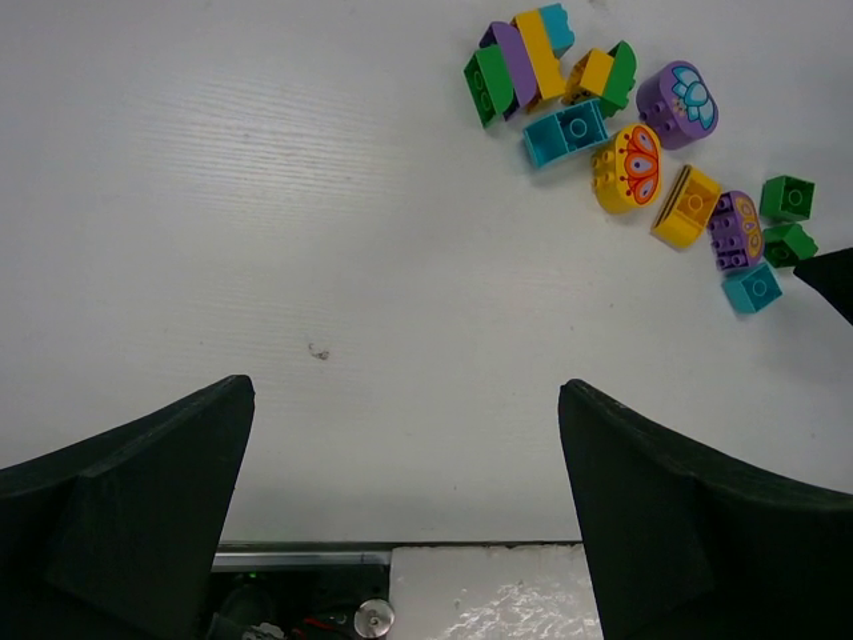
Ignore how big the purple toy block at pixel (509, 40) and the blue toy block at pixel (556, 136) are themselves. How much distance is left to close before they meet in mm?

Roughly 13 millimetres.

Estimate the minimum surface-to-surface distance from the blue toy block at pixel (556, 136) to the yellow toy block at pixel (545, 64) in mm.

Roughly 9 millimetres.

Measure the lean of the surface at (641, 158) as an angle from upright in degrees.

Roughly 89 degrees.

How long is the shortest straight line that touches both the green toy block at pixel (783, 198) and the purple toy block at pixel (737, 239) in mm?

Roughly 31 millimetres.

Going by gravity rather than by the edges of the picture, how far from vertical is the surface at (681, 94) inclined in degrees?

Roughly 89 degrees.

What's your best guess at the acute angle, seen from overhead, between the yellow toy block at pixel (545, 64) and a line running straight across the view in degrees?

Roughly 79 degrees.

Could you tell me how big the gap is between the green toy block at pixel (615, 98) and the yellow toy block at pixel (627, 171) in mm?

Roughly 13 millimetres.

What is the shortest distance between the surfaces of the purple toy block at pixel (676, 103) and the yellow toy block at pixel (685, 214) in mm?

Roughly 17 millimetres.

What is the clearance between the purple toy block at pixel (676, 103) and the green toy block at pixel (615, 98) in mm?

Roughly 16 millimetres.

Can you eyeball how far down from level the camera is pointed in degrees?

Roughly 79 degrees.

